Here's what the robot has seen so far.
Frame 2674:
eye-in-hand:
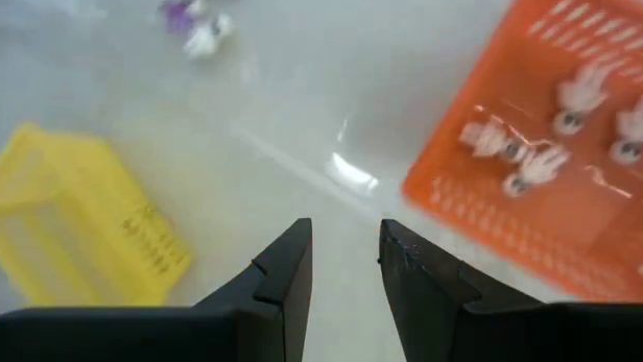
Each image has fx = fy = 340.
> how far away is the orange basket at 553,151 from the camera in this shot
Looks like 7.2 in.
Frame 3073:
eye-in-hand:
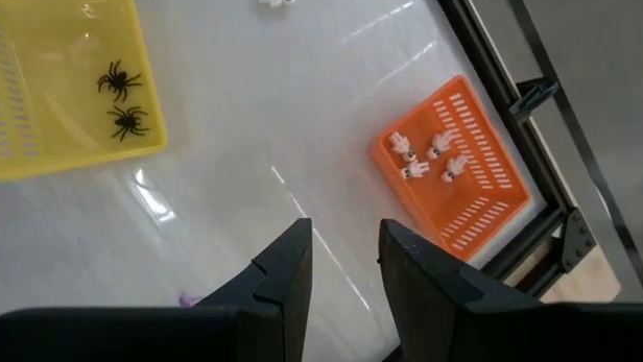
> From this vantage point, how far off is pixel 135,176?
11.5 in from the camera.
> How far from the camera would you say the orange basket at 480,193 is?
Roughly 15.3 in from the viewpoint.
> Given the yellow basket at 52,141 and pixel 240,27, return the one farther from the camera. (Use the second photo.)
Pixel 240,27 sits farther back.
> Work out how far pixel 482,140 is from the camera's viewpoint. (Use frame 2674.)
7.4 in from the camera.
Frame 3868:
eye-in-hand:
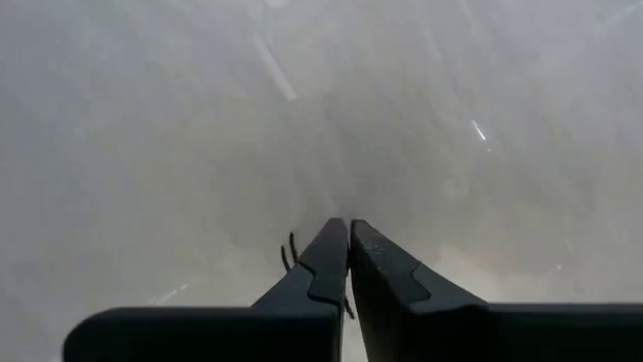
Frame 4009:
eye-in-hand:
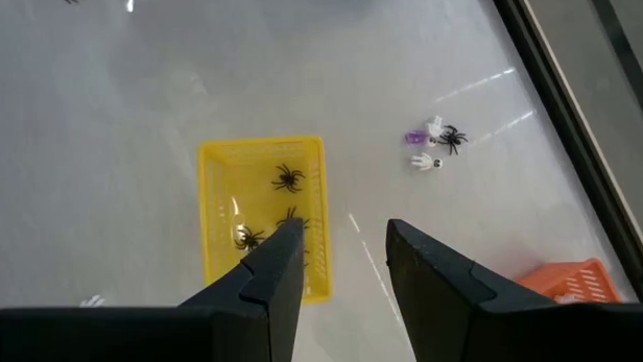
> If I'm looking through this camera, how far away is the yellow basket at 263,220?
About 14.0 in.
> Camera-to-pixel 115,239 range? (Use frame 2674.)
Estimated at 8.7 in.
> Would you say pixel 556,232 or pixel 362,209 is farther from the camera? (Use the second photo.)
Pixel 556,232 is further.
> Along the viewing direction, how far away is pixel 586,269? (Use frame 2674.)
It's 6.8 in away.
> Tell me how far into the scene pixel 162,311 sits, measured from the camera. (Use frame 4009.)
Around 1.4 in.
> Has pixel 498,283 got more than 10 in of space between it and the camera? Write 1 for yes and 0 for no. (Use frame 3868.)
0
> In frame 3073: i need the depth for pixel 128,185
Its depth is about 11.5 in.
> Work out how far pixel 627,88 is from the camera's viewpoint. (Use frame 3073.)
The depth is 65.3 in.
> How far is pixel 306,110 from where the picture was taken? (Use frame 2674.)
8.9 in.
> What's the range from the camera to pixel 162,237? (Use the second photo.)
Estimated at 11.8 in.
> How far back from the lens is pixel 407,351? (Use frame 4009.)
Approximately 14.5 in.
